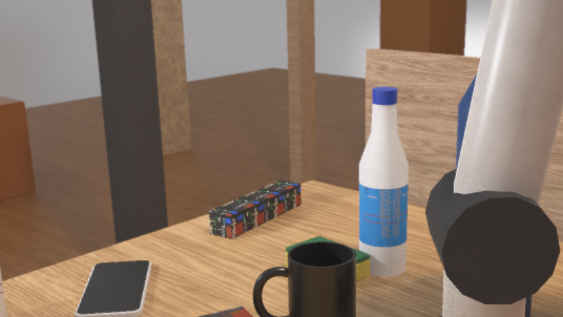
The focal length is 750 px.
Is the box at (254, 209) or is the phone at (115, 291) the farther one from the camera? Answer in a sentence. It's the box.
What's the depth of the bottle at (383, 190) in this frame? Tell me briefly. 35.2 inches, roughly.
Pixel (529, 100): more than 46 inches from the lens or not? No
